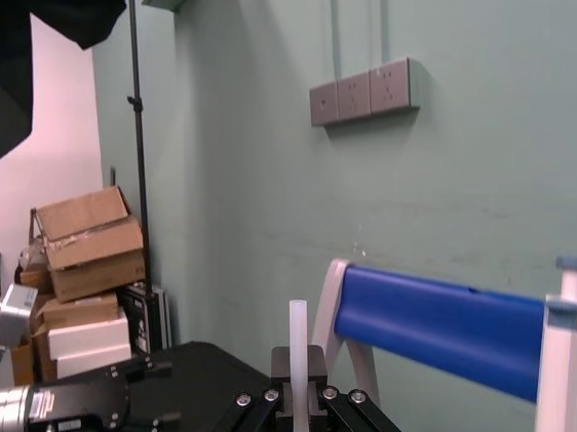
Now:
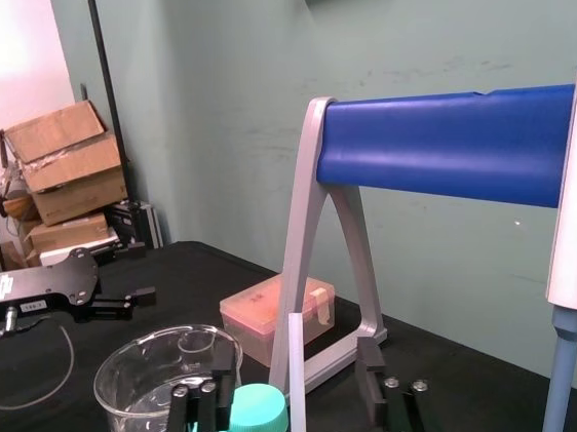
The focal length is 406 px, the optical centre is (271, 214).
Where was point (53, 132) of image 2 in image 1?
[81, 214]
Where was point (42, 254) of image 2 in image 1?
[51, 332]
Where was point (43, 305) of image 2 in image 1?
[78, 424]
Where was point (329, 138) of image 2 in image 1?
[346, 297]
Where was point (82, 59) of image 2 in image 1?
[116, 146]
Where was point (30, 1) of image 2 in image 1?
[77, 93]
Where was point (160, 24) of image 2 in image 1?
[193, 129]
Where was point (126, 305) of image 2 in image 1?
[154, 431]
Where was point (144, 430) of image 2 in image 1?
out of view
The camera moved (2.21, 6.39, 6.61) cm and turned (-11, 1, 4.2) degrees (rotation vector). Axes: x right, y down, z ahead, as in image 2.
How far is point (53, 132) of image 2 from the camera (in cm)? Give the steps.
Match in image 1: (81, 214)
Lens distortion: small
Without the rotation = (81, 214) rotated by (11, -1, -4.2) degrees = (67, 150)
Disparity in y = 150 - 132 = 18 px
Pixels from centre = 150 - 214 = -64 px
Depth = (focal length × move down - pixels from centre × move ahead) / disparity = (406 × 6.39 - (-64) × 6.61) / 18 = (2594.34 - (-423.04)) / 18 = 3017.38 / 18 = 167.6 cm
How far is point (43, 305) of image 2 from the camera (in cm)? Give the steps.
Match in image 1: (78, 424)
Lens distortion: small
Without the rotation = (78, 424) rotated by (11, -1, -4.2) degrees = (97, 347)
Disparity in x = 97 - 43 = 54 px
Pixels from centre = 97 - 271 = -174 px
Depth = (focal length × move right - pixels from centre × move ahead) / disparity = (406 × 2.21 - (-174) × 6.61) / 54 = (897.26 - (-1150.14)) / 54 = 2047.4 / 54 = 37.9 cm
